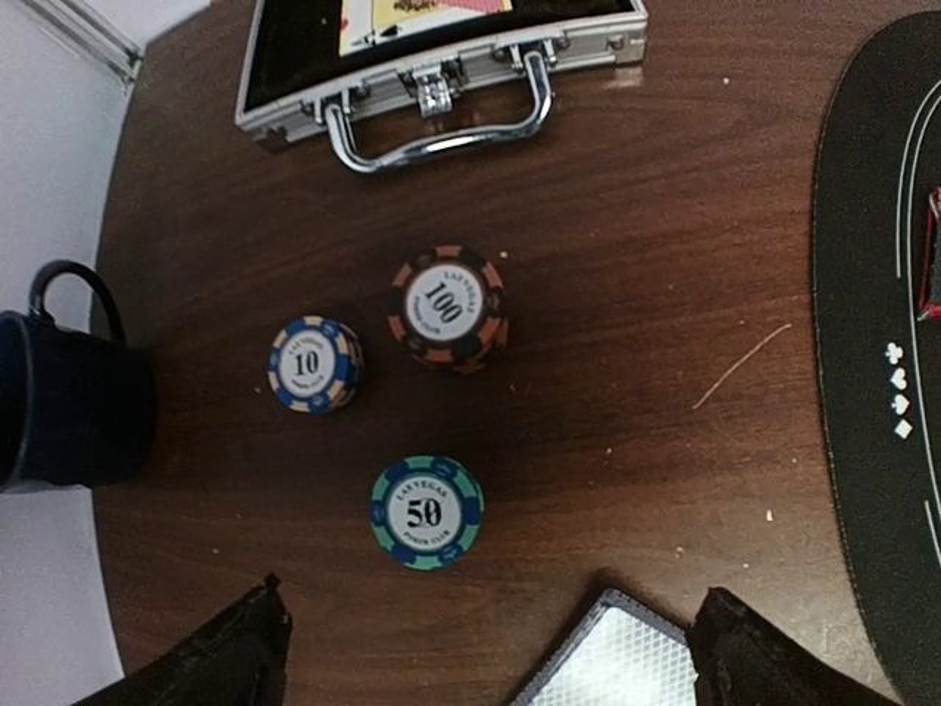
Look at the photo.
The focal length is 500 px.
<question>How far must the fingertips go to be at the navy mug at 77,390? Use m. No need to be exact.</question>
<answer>Roughly 0.21 m.</answer>
